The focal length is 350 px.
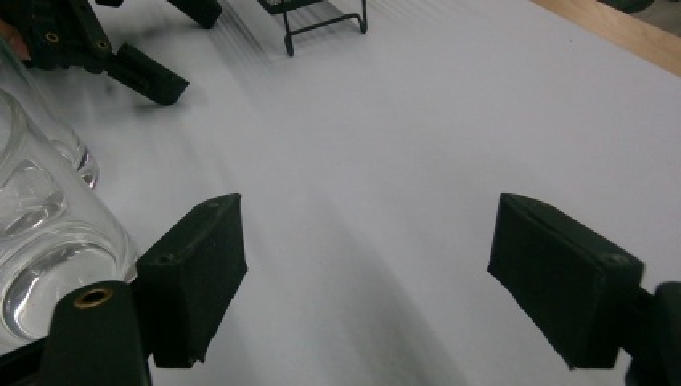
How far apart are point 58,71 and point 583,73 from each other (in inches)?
14.84

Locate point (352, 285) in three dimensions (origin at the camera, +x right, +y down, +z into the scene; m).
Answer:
(0.006, 0.041, 0.154)

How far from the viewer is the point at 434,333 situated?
14.1 centimetres

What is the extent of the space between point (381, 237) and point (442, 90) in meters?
0.118

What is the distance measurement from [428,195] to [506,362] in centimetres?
8.2

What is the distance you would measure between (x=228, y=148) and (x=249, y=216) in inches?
2.00

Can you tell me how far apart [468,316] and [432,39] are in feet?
0.685

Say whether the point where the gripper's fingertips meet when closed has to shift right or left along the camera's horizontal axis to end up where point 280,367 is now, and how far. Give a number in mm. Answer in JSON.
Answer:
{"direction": "left", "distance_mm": 32}

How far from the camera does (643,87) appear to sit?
0.225 m

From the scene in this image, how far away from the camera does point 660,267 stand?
154 millimetres

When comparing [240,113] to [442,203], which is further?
[240,113]

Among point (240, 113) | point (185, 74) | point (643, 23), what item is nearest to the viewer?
point (240, 113)

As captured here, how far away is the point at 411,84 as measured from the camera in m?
0.235

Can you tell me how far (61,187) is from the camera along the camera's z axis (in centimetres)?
17.6

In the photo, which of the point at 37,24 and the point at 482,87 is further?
the point at 482,87

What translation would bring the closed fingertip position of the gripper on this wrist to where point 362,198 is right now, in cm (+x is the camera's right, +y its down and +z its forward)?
(0.3, -0.3, 6.9)

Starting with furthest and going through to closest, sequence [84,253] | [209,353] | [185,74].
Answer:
[185,74]
[84,253]
[209,353]

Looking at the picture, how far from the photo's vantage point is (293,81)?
0.792ft

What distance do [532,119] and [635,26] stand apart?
200 millimetres

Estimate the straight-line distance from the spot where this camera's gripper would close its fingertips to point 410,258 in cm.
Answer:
5.8

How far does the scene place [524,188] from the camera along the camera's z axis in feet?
0.594

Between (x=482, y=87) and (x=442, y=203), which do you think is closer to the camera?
(x=442, y=203)

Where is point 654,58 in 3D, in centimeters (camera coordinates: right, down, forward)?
(25.2, -10.7, 27.8)

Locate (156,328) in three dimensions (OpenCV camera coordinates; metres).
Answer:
(-0.035, 0.026, 0.067)

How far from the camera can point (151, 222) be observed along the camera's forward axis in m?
0.176

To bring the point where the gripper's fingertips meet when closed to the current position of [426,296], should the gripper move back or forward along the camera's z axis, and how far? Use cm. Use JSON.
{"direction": "forward", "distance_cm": 3.7}

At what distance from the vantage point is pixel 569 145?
198 mm
